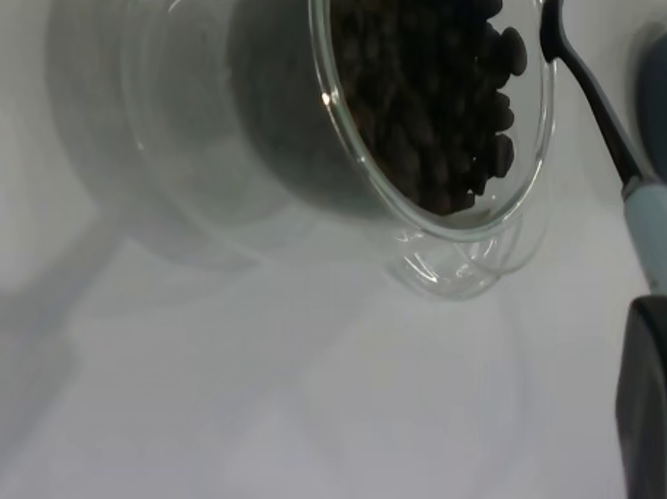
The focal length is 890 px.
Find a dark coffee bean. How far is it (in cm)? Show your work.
Location: (511, 44)
Opposite edges: (507, 28), (522, 74)
Size in pixels = sqrt((522 - 507)^2 + (74 - 28)^2) = 48 px
Actual size: about 1.3 cm
Depth = focal length * actual size / size in pixels = 890 * 1.3 / 48 = 24.1 cm
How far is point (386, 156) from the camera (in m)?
0.189
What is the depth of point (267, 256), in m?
0.267
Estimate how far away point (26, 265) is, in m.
0.213
